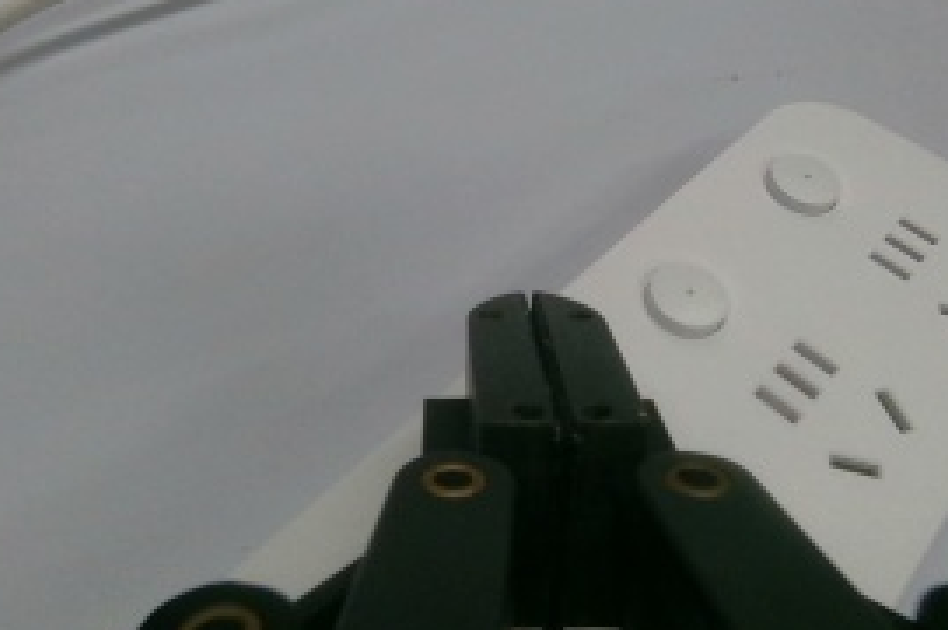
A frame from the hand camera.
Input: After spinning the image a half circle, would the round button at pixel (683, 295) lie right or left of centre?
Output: left
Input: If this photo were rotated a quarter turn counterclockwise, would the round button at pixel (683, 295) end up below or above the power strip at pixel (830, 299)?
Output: below
